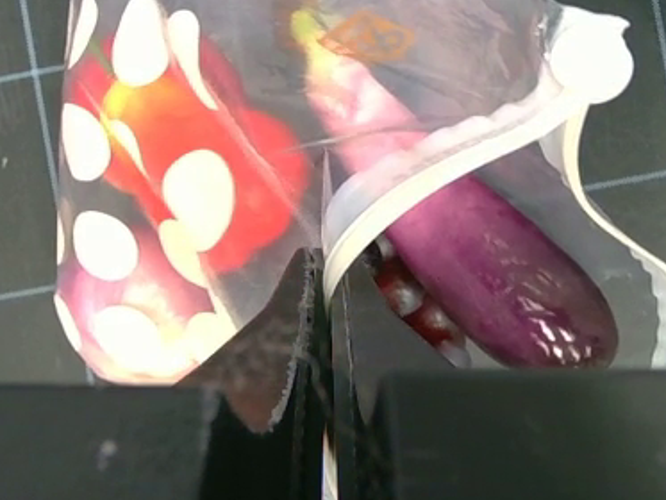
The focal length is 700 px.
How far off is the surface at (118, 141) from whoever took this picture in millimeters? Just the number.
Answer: 220
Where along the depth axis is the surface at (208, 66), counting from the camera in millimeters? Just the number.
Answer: 196
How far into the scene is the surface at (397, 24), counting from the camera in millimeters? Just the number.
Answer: 181
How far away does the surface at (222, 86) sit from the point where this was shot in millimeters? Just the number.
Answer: 195
